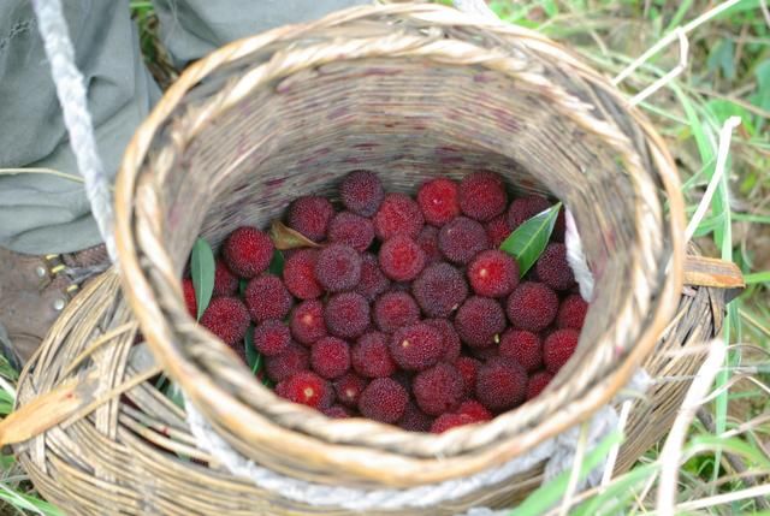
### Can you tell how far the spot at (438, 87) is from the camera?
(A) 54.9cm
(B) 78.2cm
A

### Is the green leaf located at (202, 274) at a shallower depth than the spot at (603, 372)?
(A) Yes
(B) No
B

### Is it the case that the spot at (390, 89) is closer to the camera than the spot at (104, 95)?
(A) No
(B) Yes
B

